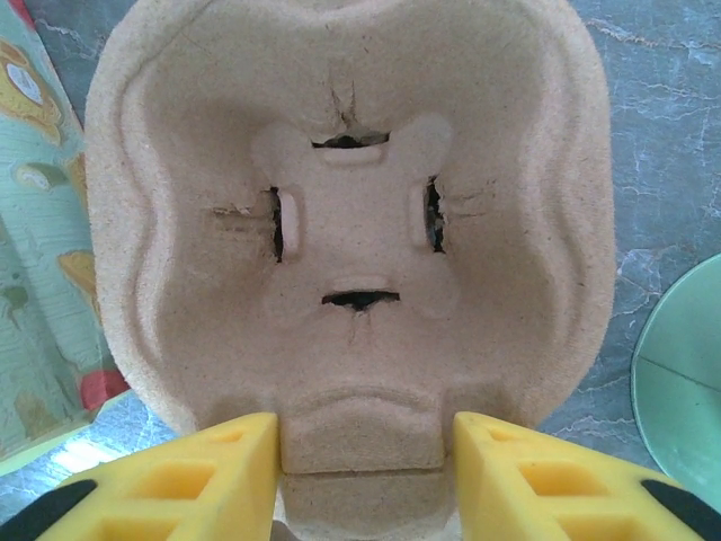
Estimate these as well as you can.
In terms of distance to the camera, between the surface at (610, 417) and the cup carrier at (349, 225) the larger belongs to the surface at (610, 417).
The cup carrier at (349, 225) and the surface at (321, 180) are 15 mm apart.
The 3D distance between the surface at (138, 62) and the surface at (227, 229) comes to 39 mm.
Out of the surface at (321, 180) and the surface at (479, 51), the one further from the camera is the surface at (321, 180).
